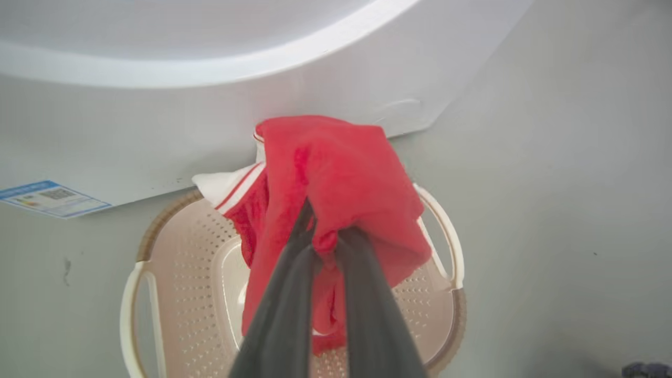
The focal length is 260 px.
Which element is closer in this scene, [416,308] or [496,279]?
[416,308]

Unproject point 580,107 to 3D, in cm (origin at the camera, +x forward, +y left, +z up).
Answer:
(58.8, -58.6, 17.7)

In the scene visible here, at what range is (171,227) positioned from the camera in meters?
0.274

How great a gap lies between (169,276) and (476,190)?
0.500 m

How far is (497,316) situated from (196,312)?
17.52 inches

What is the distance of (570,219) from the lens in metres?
0.475

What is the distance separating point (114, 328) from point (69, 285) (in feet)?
0.325

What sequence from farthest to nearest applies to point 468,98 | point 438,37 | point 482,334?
point 468,98 > point 482,334 > point 438,37

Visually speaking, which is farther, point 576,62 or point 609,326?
point 576,62

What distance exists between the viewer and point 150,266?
0.253m

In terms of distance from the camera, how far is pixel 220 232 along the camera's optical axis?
36.2cm

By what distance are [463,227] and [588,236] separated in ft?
0.831

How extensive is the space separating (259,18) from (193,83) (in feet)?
0.259

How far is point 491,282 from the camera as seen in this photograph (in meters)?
0.422

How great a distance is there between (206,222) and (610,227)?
71.5 cm

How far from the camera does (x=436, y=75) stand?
322 mm

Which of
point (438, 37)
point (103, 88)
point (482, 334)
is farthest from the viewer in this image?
point (482, 334)

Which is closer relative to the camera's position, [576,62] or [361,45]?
[361,45]

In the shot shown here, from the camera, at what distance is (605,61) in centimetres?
66.6

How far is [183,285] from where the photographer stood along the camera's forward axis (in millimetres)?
304

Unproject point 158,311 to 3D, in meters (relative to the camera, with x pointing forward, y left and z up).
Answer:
(0.248, 0.172, -0.127)

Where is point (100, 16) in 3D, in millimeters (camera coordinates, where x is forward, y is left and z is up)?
(168, 160, 114)

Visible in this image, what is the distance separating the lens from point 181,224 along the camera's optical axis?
11.25 inches
